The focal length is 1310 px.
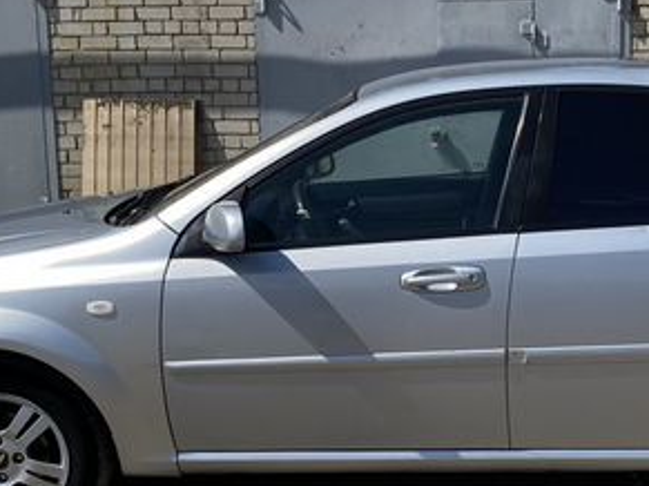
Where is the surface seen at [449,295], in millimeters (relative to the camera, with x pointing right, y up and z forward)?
(406, -170, 4233)

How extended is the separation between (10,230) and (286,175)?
43.6 inches

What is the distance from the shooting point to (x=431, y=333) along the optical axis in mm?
4255

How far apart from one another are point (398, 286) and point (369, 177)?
45 cm

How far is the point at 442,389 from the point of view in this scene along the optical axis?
14.1 ft

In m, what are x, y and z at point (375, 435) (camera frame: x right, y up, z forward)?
(0.17, -0.65, 4.38)

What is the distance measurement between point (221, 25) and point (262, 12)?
321 mm

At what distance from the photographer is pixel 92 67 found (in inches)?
391

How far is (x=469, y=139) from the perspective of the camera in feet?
14.5

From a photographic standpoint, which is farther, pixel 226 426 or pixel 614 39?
pixel 614 39

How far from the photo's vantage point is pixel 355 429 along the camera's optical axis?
438 centimetres

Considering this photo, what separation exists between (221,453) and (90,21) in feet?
19.8

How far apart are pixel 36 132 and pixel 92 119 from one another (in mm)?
468

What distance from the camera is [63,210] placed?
206 inches

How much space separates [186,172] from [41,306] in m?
5.34

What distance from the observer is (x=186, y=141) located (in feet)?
31.9

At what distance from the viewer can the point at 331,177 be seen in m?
4.49

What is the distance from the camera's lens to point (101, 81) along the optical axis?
9923 millimetres

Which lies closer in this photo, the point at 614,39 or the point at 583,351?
the point at 583,351

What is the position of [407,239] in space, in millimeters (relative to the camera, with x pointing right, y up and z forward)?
(273, 11, 4322)
